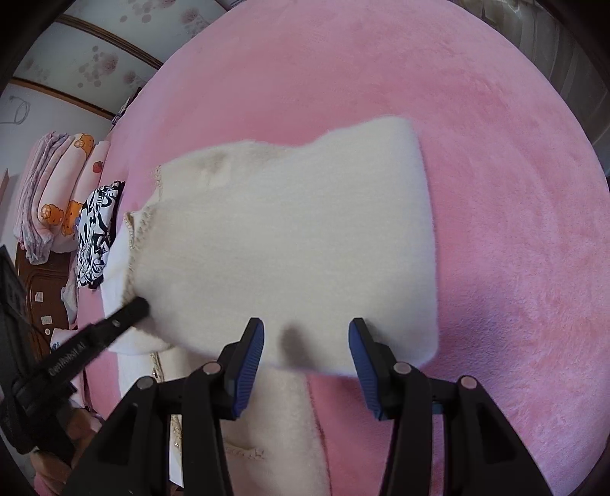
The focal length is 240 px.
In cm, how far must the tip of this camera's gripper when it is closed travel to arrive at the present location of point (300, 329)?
5.3

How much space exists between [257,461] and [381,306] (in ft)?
0.780

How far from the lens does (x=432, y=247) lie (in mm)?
152

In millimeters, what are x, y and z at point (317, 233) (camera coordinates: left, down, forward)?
(-9, -23, 186)

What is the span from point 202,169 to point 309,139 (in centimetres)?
15.9

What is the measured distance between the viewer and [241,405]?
70mm

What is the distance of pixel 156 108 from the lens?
1.777 feet

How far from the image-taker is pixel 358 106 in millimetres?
195

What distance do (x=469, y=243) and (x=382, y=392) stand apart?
0.133 m

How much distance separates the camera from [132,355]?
32.9 centimetres

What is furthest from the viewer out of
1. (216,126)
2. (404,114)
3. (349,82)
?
(216,126)

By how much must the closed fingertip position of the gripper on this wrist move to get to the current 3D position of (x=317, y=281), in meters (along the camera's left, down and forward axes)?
(-0.008, -0.022, 0.051)

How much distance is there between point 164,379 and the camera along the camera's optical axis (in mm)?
288

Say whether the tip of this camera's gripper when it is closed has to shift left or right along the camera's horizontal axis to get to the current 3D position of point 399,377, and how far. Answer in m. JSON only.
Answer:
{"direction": "right", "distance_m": 0.032}

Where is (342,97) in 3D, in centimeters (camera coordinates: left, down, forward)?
(-4.0, -17.8, 20.5)

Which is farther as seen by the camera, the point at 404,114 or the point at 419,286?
the point at 404,114

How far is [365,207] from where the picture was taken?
171mm

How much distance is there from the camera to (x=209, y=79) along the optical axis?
1.230 feet

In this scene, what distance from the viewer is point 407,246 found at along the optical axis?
156 mm

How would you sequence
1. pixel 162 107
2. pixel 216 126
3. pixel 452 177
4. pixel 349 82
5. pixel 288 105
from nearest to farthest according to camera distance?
1. pixel 452 177
2. pixel 349 82
3. pixel 288 105
4. pixel 216 126
5. pixel 162 107

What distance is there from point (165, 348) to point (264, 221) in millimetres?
252

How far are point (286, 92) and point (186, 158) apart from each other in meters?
0.175

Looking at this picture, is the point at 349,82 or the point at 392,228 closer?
the point at 392,228

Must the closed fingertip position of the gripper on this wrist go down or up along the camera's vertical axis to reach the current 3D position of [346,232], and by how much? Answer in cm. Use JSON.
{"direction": "up", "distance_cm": 6.0}

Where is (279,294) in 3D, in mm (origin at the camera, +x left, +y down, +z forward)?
(22, 26, 190)

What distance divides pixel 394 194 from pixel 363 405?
173 mm

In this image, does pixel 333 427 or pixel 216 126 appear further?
pixel 216 126
